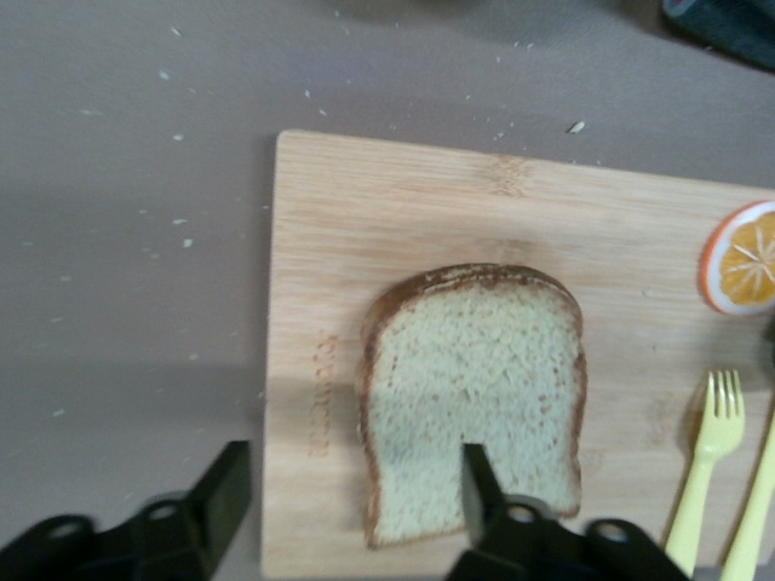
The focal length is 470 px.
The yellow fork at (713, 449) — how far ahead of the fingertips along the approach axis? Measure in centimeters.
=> Looking down the gripper's axis, the fingertips are behind the yellow fork at (713, 449) by 8.6 cm.
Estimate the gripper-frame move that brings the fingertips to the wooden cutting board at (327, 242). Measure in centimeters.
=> Measured from the fingertips in the gripper frame, the wooden cutting board at (327, 242) lies 1.6 cm left, 7.6 cm up and 4.8 cm forward.
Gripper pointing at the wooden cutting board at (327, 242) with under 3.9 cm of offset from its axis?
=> No
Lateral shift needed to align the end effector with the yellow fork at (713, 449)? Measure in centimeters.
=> For the fingers to line up with the yellow fork at (713, 449), the hand should shift 18.9 cm right.
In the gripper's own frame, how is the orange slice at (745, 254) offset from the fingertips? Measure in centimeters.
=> In the gripper's own frame, the offset from the fingertips to the orange slice at (745, 254) is 18.3 cm right, 7.0 cm up and 6.7 cm forward.
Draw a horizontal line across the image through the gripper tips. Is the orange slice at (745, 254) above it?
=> Yes.
